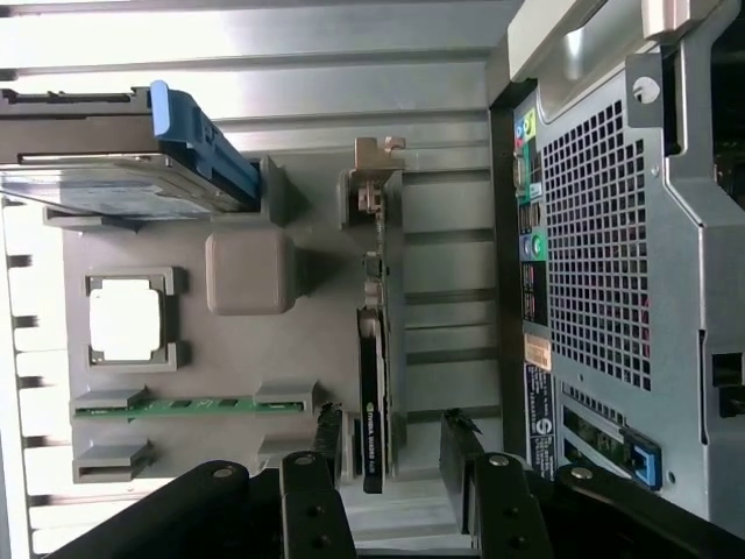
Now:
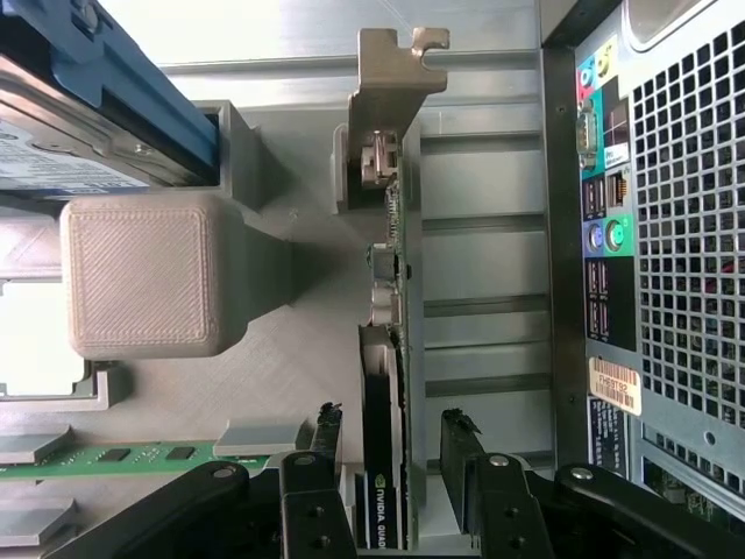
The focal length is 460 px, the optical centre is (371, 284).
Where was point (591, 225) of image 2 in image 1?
[524, 238]
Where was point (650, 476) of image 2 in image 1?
[569, 421]
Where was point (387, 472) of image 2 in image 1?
[374, 401]
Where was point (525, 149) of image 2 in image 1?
[481, 180]
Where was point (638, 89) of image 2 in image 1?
[545, 147]
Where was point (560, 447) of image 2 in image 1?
[504, 402]
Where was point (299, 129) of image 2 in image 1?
[313, 167]
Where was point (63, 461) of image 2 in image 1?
[145, 407]
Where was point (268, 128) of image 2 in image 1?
[290, 167]
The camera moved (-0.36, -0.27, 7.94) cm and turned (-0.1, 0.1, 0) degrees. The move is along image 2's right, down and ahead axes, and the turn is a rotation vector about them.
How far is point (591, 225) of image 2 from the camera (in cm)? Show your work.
In image 1: (524, 238)
Lens distortion: small
With the camera's turn undone = (524, 238) rotated by (0.1, -0.1, 0) degrees = (523, 237)
Disparity in x = 523 − 591 = -68 px
Pixels from centre = 523 − 371 = 152 px
Depth = (focal length × move right − pixels from centre × move ahead) / disparity = (460 × (-0.36) − 152 × 7.94) / (-68) = (-165.6 − 1206.88) / (-68) = -1372.48 / (-68) = 20.2 cm
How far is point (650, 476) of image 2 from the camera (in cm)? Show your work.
In image 1: (569, 421)
Lens distortion: small
With the camera's turn undone = (569, 421) rotated by (0.1, -0.1, 0) degrees = (568, 420)
Disparity in x = 568 − 650 = -82 px
Pixels from centre = 568 − 371 = 197 px
Depth = (focal length × move right − pixels from centre × move ahead) / disparity = (460 × (-0.36) − 197 × 7.94) / (-82) = (-165.6 − 1564.18) / (-82) = -1729.78 / (-82) = 21.1 cm
